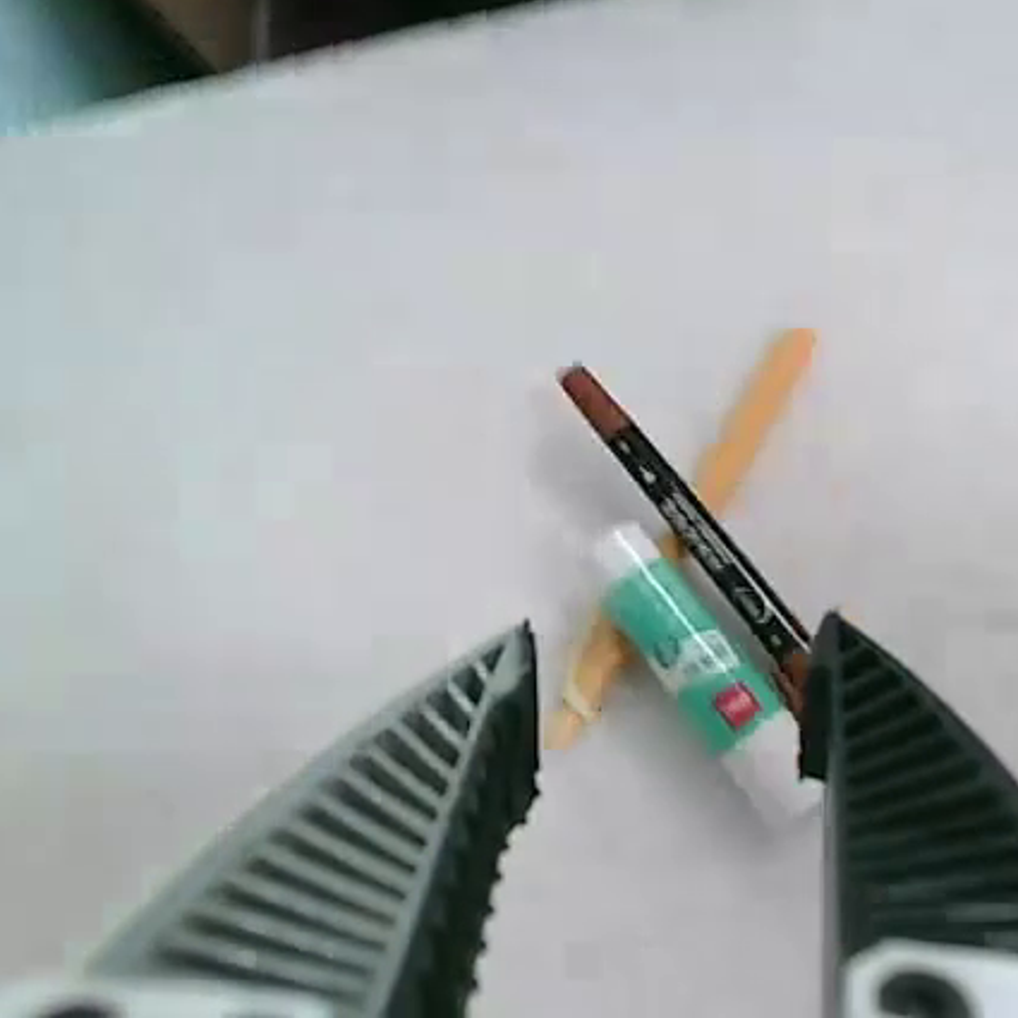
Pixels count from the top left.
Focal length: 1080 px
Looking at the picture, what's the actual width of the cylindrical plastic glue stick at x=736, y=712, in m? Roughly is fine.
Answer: 0.02 m
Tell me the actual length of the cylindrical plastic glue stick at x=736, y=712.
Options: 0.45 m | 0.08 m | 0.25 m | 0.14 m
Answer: 0.08 m
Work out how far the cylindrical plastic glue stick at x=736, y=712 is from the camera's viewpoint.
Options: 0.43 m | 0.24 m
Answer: 0.24 m
